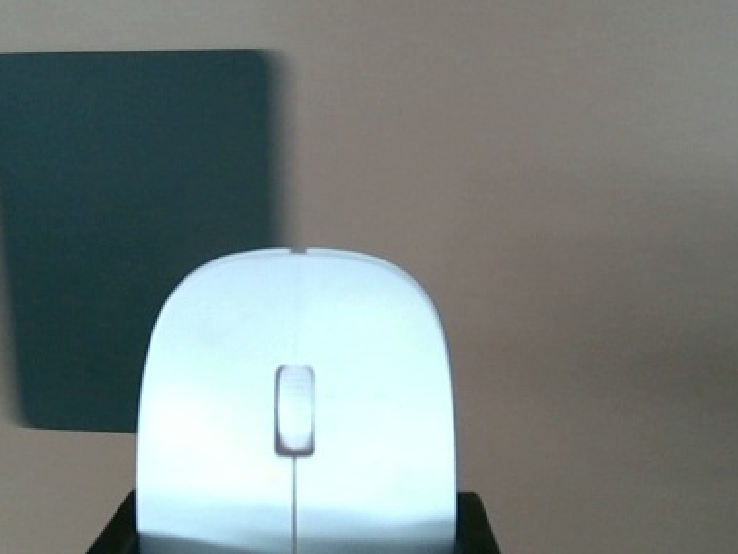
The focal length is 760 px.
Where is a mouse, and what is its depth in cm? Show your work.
Location: (298, 418)
Endpoints: (136, 486), (455, 486)
Apparent size = 455 − 136 = 319 px
Actual size ≈ 5.8 cm
Depth = focal length × actual size ÷ apparent size = 760 × 5.8 ÷ 319 = 13.8 cm
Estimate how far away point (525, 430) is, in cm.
39.9
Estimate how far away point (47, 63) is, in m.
0.38
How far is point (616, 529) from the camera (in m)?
0.41
